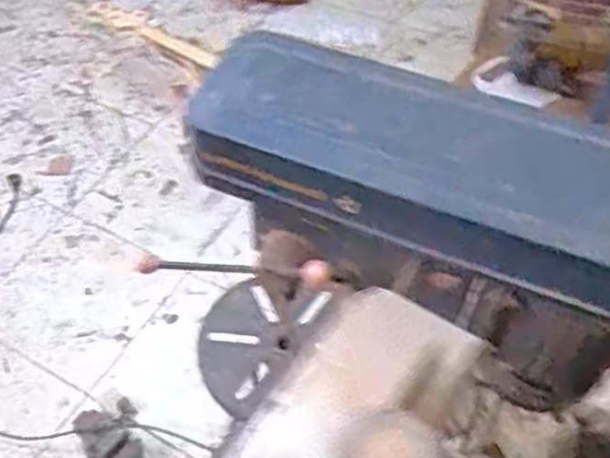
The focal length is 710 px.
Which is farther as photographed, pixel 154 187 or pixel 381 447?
pixel 154 187

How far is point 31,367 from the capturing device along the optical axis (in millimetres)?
1520

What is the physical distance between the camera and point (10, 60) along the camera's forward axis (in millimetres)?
2199

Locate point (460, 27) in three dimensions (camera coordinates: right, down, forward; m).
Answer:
(0.494, -0.645, 2.385)

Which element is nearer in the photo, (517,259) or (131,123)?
(517,259)

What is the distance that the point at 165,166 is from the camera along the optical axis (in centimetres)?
189.5

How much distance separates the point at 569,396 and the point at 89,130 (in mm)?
1626

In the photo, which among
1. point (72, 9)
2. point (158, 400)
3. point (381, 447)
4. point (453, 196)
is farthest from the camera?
point (72, 9)

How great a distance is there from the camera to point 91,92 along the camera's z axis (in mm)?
2137

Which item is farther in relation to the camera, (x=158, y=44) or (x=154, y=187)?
(x=158, y=44)

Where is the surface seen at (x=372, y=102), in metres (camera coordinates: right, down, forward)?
(0.063, -0.121, 0.704)

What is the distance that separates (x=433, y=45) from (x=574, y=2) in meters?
0.662

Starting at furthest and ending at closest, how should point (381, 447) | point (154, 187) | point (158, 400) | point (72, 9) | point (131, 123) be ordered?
point (72, 9) → point (131, 123) → point (154, 187) → point (158, 400) → point (381, 447)

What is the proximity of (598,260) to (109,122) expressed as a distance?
67.15 inches

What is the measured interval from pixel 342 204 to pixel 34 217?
4.377ft

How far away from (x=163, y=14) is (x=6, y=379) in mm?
1476

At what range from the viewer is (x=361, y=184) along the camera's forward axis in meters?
0.657

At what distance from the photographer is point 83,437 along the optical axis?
1390 mm

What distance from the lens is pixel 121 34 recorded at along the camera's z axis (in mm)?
2167

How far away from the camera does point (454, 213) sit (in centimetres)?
64.8

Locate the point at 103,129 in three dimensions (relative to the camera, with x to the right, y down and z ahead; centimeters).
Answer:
(-59.1, -29.2, 206.0)

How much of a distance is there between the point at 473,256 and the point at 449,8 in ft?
6.175

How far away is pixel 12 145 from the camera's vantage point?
1956 millimetres
